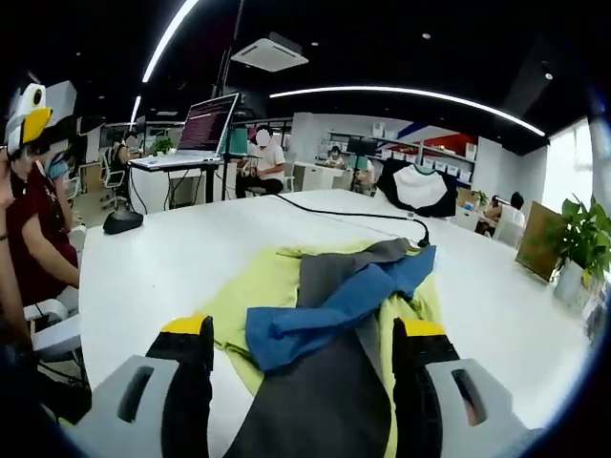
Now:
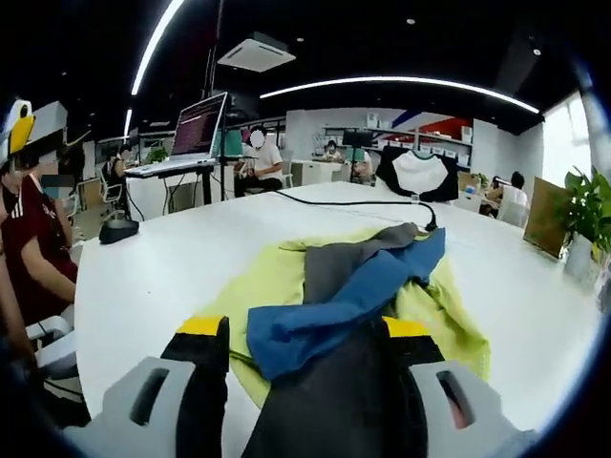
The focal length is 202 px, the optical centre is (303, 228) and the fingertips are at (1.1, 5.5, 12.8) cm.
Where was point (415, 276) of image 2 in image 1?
[400, 290]
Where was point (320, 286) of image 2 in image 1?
[312, 292]
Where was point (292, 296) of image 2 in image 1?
[287, 299]
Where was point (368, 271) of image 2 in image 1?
[357, 282]
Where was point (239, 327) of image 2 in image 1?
[237, 324]
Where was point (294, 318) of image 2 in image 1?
[287, 320]
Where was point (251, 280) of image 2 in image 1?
[248, 281]
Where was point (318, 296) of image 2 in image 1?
[310, 301]
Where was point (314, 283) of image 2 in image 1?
[307, 289]
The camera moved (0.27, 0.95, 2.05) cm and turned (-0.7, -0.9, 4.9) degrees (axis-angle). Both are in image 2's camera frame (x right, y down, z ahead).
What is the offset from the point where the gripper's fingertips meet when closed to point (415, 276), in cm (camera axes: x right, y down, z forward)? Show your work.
Match in image 1: (400, 290)
Lens distortion: too large to triangulate
Depth by eye ~ 20.0 cm
Right of the camera ~ 12.8 cm
Down from the camera ~ 5.5 cm
From the fingertips = (right, down, depth) - fingertips = (12.8, 5.5, 20.0) - (1.1, 5.5, 12.8) = (11.7, 0.0, 7.2) cm
Between the fingers? no
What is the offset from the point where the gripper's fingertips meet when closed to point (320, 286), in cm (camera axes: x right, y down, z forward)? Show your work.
Match in image 1: (312, 292)
Lens distortion: small
With the camera's turn undone = (312, 292) rotated by (0.7, 0.9, -4.9) degrees = (320, 288)
Parallax in y = 288 - 286 = 2 px, too small to triangulate
Depth by eye ~ 19.4 cm
Right of the camera ~ 1.7 cm
Down from the camera ~ 5.8 cm
From the fingertips = (right, down, depth) - fingertips = (1.7, 5.8, 19.4) - (1.1, 5.5, 12.8) = (0.6, 0.3, 6.6) cm
Between the fingers? no
